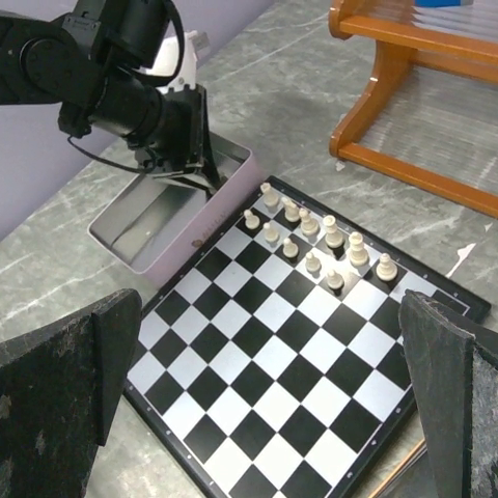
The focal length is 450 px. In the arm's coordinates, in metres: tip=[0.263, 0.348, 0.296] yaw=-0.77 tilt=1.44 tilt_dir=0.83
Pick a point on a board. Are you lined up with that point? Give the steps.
Board: pixel (270, 391)
Where the gripper would land if lowered vertically: (360, 441)
Error right in the image ≈ -0.077 m
Error up in the image ≈ 0.045 m
Image right, in the arm's axes = (cos(yaw), sin(yaw)) = (cos(-0.77), sin(-0.77)) = (0.718, -0.696)
Image up, in the arm's axes = (-sin(yaw), cos(yaw)) = (0.696, 0.718)
Move = error right × image right + error up × image up = -0.077 × (0.718, -0.696) + 0.045 × (0.696, 0.718) = (-0.024, 0.086) m
Goal = tip + move = (0.263, 0.348) + (-0.024, 0.086) = (0.239, 0.434) m
Distance to move = √((-0.024)² + 0.086²) = 0.089 m
Lined up (within 0.02 m)? 0.089 ≥ 0.02, so no
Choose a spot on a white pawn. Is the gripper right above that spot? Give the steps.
White pawn: pixel (386, 269)
Where the gripper would land if lowered vertically: (360, 441)
Error right in the image ≈ 0.040 m
Error up in the image ≈ 0.149 m
Image right, in the arm's axes = (cos(yaw), sin(yaw)) = (cos(-0.77), sin(-0.77)) = (0.718, -0.696)
Image up, in the arm's axes = (-sin(yaw), cos(yaw)) = (0.696, 0.718)
Move = error right × image right + error up × image up = 0.040 × (0.718, -0.696) + 0.149 × (0.696, 0.718) = (0.132, 0.079) m
Goal = tip + move = (0.263, 0.348) + (0.132, 0.079) = (0.395, 0.427) m
Distance to move = √(0.132² + 0.079²) = 0.154 m
Lined up (within 0.02 m)? 0.154 ≥ 0.02, so no
